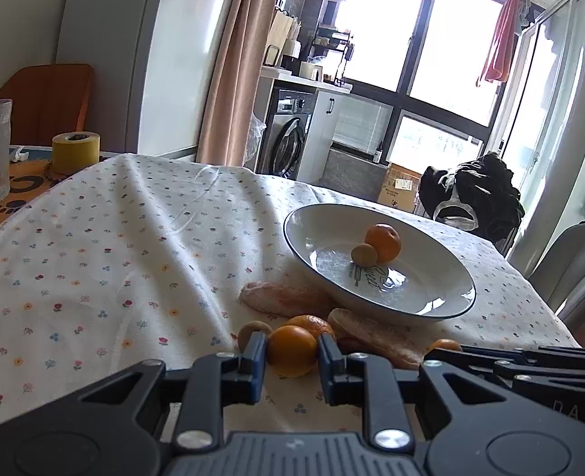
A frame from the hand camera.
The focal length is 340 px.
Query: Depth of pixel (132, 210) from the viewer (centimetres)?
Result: Approx. 34.6 centimeters
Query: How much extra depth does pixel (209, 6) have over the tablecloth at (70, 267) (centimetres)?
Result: Approx. 67.9 centimeters
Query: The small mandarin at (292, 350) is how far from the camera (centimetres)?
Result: Approx. 13.1 centimeters
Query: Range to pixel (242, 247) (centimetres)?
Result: Approx. 34.1 centimeters
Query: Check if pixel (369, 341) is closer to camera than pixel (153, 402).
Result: Nope
